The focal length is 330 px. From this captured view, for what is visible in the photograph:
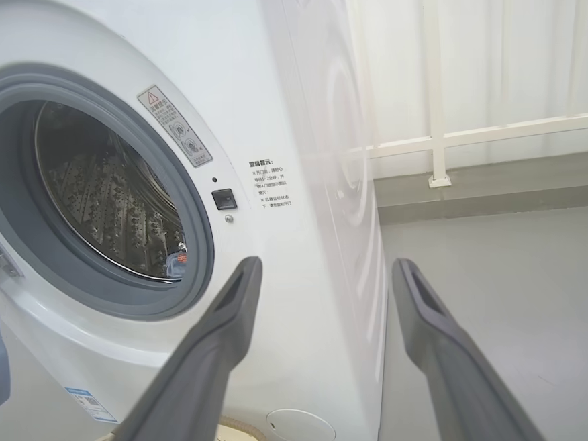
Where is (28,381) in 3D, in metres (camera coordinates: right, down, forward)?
(-0.679, 0.413, 0.863)

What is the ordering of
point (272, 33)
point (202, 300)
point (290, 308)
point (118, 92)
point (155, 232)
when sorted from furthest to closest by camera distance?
point (155, 232), point (202, 300), point (290, 308), point (118, 92), point (272, 33)

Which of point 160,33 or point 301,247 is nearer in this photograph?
point 160,33

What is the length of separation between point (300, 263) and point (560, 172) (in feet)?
3.279

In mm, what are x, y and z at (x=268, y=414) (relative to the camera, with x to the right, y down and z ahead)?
(-36, 278, 476)

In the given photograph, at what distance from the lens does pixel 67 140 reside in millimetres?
551

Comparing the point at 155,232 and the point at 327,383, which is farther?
the point at 155,232

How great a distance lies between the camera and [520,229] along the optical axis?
844mm

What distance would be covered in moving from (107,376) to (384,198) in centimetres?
84.1

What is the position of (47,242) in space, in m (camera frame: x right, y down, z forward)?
(-0.355, 0.032, 0.489)

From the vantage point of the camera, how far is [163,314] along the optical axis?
0.459m

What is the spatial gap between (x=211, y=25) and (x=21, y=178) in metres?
0.385

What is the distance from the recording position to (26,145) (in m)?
0.444

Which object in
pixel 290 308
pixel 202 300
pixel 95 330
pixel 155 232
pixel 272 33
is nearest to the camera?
pixel 272 33

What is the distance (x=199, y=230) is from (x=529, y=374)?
0.577 m

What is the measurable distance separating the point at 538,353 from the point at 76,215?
826 millimetres

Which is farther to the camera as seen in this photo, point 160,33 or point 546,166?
point 546,166

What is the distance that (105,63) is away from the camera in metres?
0.294

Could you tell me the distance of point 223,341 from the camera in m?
0.073

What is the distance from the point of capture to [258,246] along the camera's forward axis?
33.0cm

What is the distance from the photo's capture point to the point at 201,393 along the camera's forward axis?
6.2 centimetres

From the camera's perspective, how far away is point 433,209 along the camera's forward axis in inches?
38.42

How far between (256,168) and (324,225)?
86 millimetres
